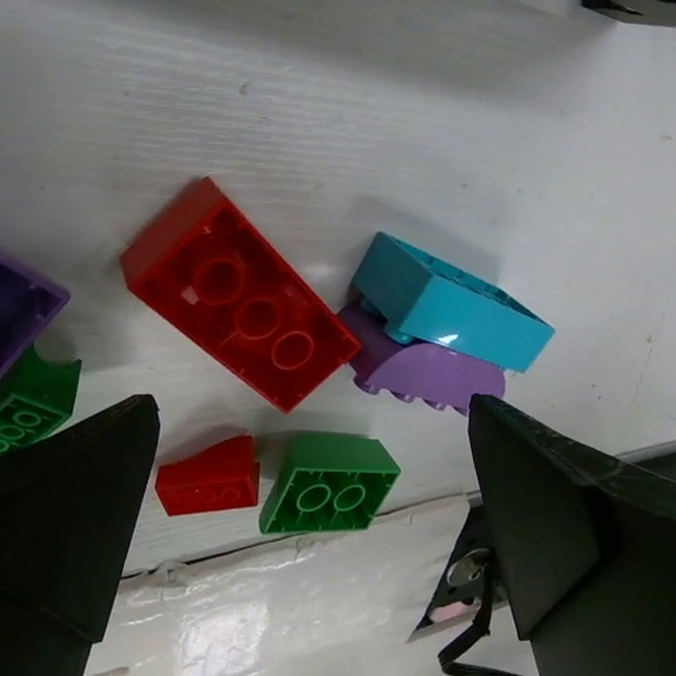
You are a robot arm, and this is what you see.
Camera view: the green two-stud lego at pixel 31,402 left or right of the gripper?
Looks like left.

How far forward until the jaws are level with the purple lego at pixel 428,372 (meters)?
About 0.022 m, forward only.

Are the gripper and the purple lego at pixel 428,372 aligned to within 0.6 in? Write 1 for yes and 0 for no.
0

